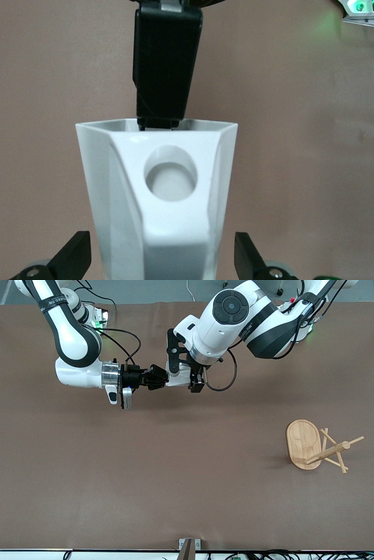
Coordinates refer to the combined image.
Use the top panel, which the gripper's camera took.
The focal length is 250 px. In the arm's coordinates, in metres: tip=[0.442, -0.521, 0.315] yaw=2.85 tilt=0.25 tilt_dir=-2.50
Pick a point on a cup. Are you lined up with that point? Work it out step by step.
Cup: pixel (163, 221)
Where the gripper would land: (162, 247)
Error right in the picture ≈ -0.003 m
Error up in the picture ≈ 0.025 m
Picture right, in the arm's axes = (cos(yaw), sin(yaw)) = (cos(2.85), sin(2.85)) = (-0.958, 0.287)
Picture up, in the arm's axes = (-sin(yaw), cos(yaw)) = (-0.287, -0.958)
Move = error right × picture right + error up × picture up = -0.003 × (-0.958, 0.287) + 0.025 × (-0.287, -0.958) = (-0.004, -0.025) m
Goal = tip + move = (0.442, -0.521) + (-0.004, -0.025) = (0.438, -0.546) m
Length of the move = √((-0.004)² + (-0.025)²) = 0.025 m
Lined up (within 0.02 m)? 0.025 ≥ 0.02, so no
